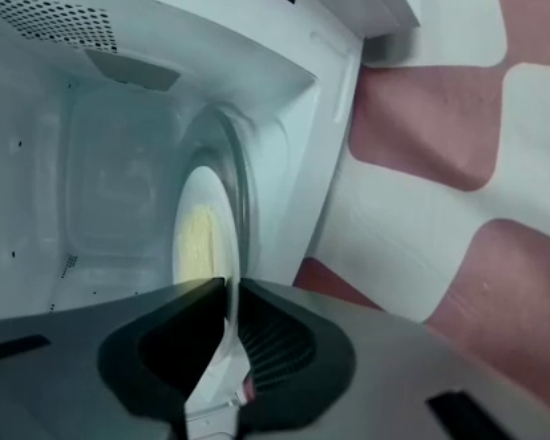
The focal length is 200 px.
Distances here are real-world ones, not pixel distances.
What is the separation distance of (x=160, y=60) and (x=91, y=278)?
0.33 m

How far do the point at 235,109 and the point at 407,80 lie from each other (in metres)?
0.12

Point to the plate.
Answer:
(198,233)

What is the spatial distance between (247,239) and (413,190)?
0.10m

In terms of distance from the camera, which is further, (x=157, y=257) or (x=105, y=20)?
(x=157, y=257)

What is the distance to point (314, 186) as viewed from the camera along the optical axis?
10.8 centimetres

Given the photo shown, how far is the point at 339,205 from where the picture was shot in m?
0.13

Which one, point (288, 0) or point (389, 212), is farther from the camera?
point (389, 212)

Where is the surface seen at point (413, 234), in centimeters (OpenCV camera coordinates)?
(7.1, 0.9, 9.8)

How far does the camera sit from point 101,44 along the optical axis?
58 mm

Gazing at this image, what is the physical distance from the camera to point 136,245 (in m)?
0.29

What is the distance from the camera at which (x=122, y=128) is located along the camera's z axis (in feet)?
0.69

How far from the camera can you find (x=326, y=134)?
9.7 centimetres

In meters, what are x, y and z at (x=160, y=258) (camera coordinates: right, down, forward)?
(-0.196, 0.074, 0.316)

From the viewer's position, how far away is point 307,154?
0.314ft

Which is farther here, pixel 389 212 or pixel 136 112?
pixel 136 112

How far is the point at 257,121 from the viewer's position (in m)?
0.12

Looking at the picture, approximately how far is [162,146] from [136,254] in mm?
193
